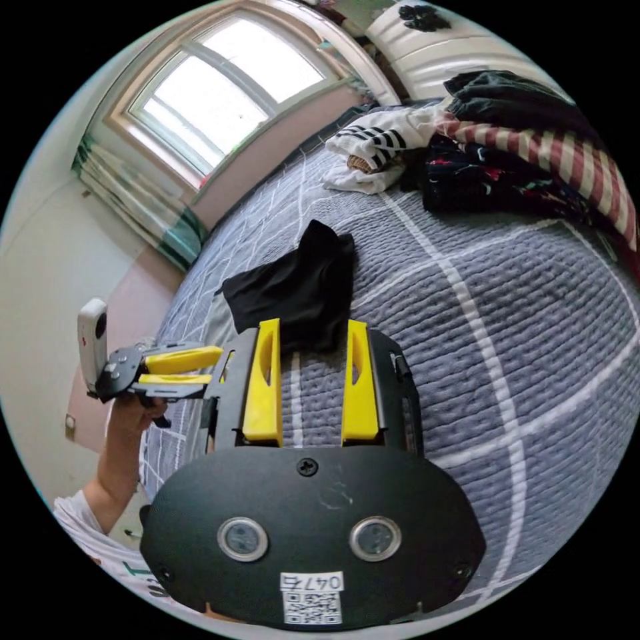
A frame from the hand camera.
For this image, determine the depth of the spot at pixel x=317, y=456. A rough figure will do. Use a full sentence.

The spot at pixel x=317, y=456 lies at roughly 2 inches from the camera.

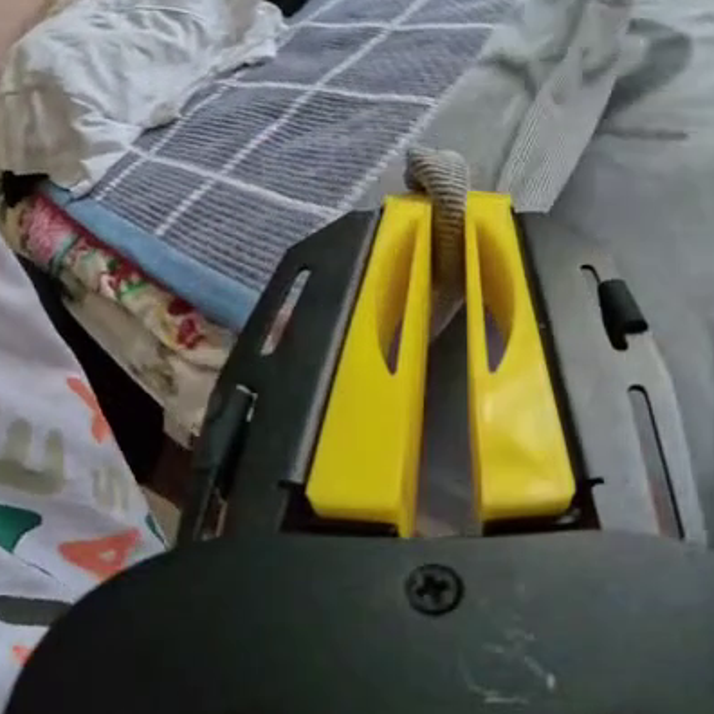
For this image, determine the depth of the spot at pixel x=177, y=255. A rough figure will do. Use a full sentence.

The spot at pixel x=177, y=255 lies at roughly 18 inches from the camera.

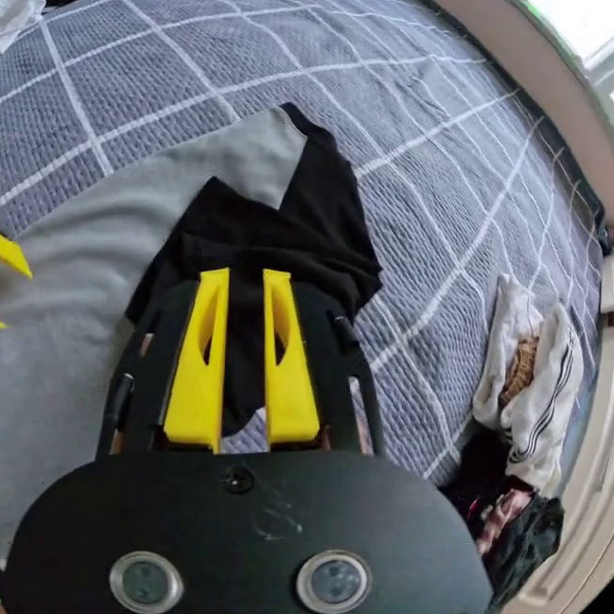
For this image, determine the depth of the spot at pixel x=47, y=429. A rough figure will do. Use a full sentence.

The spot at pixel x=47, y=429 lies at roughly 6 inches from the camera.

